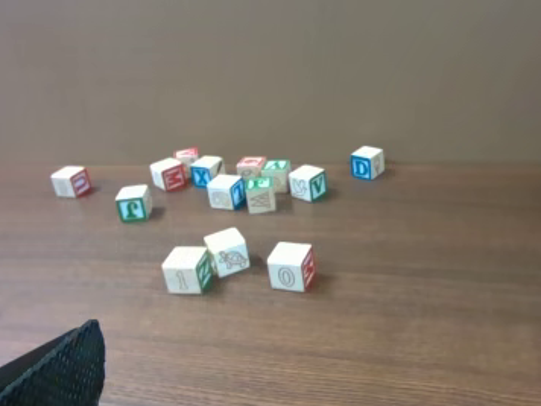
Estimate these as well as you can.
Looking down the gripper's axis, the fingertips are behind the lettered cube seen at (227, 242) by 11.9 inches.
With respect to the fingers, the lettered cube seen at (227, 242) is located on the left.
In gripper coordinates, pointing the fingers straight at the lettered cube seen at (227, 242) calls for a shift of 4.1 inches left and 6.6 inches down.
